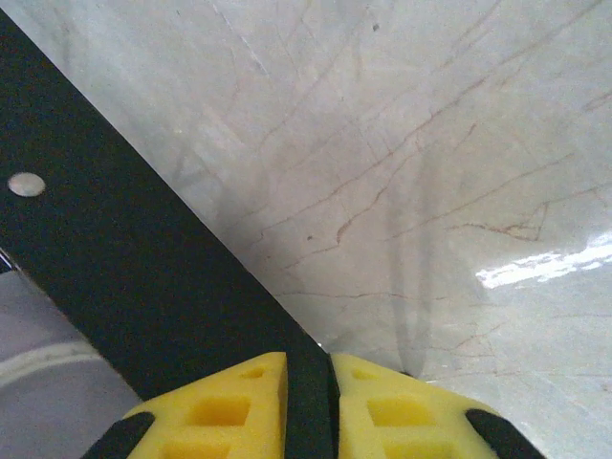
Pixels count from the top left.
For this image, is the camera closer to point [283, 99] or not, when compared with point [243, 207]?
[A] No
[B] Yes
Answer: B
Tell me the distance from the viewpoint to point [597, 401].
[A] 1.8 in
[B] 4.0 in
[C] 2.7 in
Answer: B
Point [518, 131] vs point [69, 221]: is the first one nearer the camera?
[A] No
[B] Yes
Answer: B
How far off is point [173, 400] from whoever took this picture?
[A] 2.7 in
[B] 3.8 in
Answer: A
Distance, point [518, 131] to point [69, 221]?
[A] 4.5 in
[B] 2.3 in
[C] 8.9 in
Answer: A
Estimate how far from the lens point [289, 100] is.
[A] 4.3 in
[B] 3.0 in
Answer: A
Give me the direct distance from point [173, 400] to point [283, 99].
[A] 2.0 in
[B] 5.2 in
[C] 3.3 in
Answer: C
